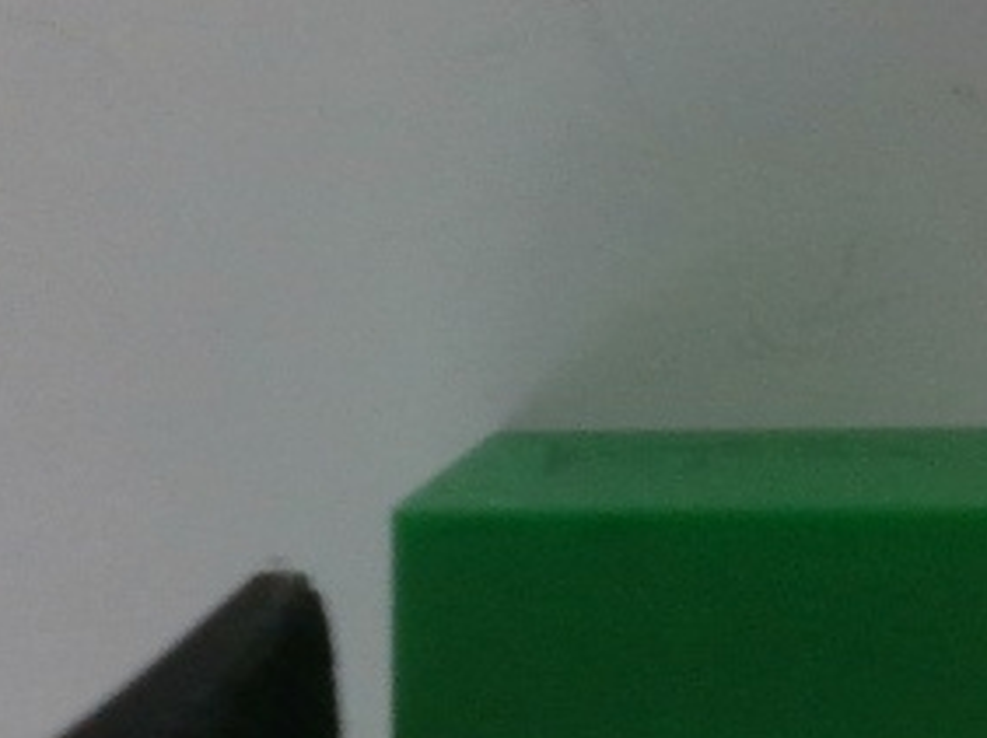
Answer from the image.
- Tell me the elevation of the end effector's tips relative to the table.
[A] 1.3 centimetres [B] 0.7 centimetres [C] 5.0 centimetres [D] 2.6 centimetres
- [D]
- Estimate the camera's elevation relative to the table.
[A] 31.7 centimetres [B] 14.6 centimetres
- [B]
